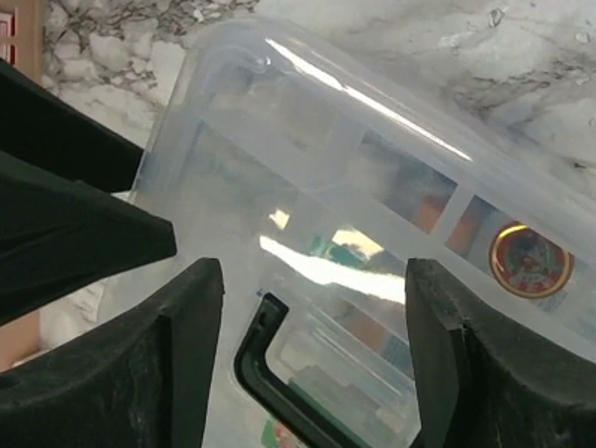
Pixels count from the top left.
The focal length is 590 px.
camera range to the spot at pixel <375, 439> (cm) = 20.5
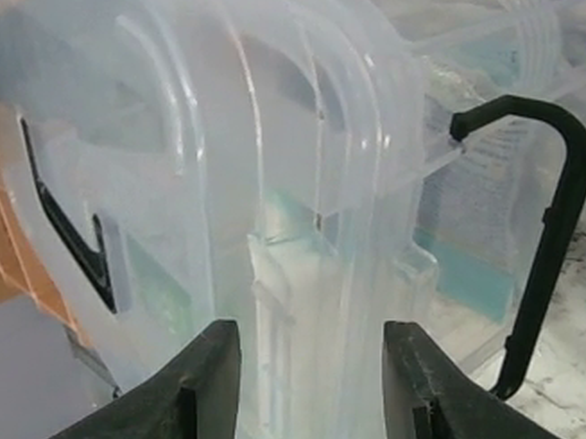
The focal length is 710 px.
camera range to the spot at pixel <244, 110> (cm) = 15.9
